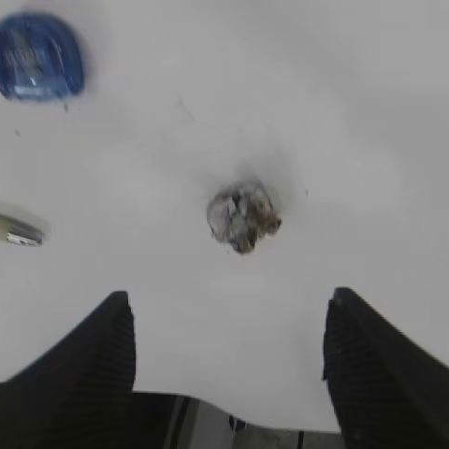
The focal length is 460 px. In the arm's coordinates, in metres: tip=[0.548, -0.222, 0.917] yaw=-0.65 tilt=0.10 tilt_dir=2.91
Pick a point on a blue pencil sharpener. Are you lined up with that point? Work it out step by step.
Blue pencil sharpener: at (34, 49)
Spot straight below the gripper: (244, 147)
Gap right in the image ~ -0.091 m
Gap up in the image ~ 0.047 m
Image right, in the arm's axes = (cos(yaw), sin(yaw)) = (cos(-0.65), sin(-0.65)) = (0.796, -0.605)
Image up, in the arm's axes = (-sin(yaw), cos(yaw)) = (0.605, 0.796)
Move = gap right * image right + gap up * image up = -0.091 * (0.796, -0.605) + 0.047 * (0.605, 0.796) = (-0.044, 0.092) m
Target = tip + move = (0.548, -0.222) + (-0.044, 0.092) = (0.504, -0.130) m
Length of the move = sqrt((-0.044)**2 + 0.092**2) = 0.102 m
Lined up (within 0.02 m)? 0.102 >= 0.02, so no
